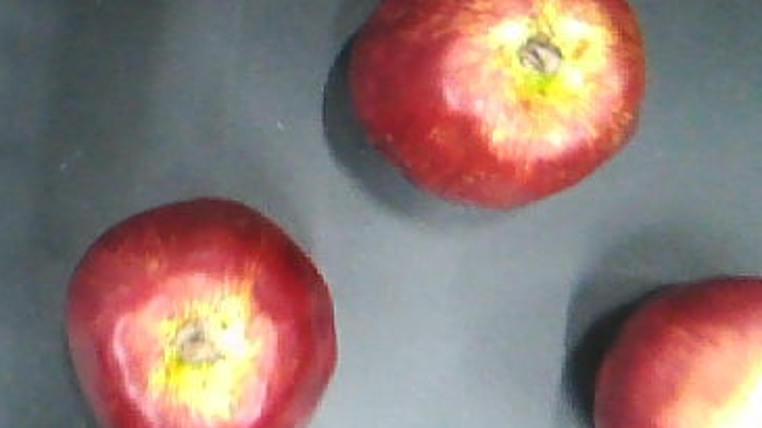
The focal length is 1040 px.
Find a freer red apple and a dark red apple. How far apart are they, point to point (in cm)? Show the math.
Freer red apple: pixel (744, 395), depth ≈ 26.0 cm
Dark red apple: pixel (499, 65), depth ≈ 25.2 cm
Gap across the image ≈ 10.1 cm
Depth gap = 26.0 − 25.2 = 0.8 cm
Total distance = √(gap across the image² + depth gap²) = √(10.1² + 0.8²) = 10.1 cm
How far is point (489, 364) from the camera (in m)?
0.328
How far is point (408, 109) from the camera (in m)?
0.268
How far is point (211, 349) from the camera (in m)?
0.255
